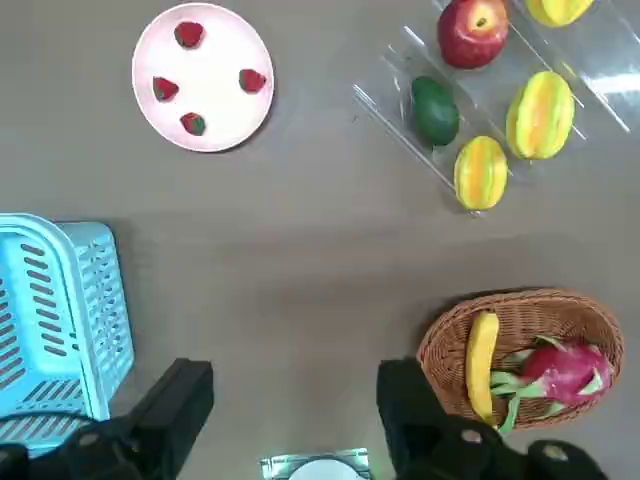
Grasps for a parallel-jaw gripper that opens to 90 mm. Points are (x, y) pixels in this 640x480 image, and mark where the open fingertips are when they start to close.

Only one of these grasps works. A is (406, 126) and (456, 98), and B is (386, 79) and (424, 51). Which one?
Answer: A

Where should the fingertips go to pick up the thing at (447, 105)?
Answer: [[421, 145], [443, 81]]

